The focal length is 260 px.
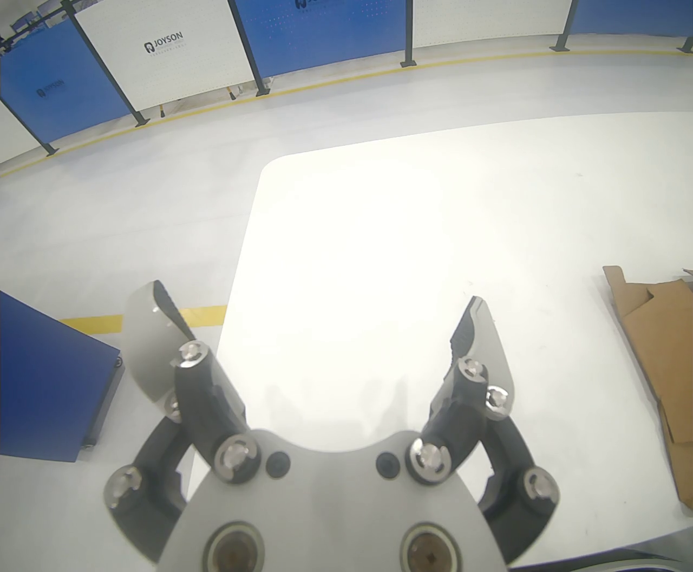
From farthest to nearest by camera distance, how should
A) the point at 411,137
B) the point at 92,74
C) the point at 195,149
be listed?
the point at 92,74, the point at 195,149, the point at 411,137

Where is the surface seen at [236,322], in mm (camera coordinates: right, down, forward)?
(-125, 45, 322)

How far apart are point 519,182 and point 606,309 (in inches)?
8.75

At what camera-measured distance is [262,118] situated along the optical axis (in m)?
2.400

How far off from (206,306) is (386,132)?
5.561 feet

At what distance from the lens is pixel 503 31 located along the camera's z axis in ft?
7.291

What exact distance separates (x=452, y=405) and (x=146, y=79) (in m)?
4.166

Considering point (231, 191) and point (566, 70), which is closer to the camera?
point (231, 191)

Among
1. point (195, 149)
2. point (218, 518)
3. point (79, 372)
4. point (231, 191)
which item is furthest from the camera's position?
point (195, 149)

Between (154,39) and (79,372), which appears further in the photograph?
(154,39)

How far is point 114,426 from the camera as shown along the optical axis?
1.001 meters

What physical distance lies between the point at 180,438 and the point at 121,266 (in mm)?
1946

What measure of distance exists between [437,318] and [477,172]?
278 millimetres

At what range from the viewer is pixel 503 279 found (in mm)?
297

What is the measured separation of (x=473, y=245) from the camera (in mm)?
331

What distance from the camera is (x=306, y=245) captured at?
0.380 meters

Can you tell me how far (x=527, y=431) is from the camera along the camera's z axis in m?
0.212

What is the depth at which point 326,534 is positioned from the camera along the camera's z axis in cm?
5.2

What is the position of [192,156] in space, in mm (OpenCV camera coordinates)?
(-1259, -1132, 2205)

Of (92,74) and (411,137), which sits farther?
(92,74)

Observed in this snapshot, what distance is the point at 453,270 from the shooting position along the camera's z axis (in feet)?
1.032

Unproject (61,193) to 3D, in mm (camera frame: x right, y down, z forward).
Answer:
(-2686, -906, 2330)

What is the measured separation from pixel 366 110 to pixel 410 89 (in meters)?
0.502
